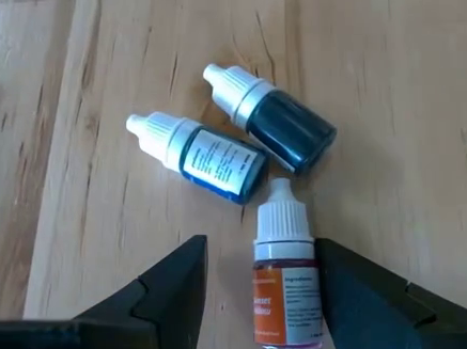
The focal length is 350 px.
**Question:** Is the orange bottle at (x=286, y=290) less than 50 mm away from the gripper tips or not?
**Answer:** yes

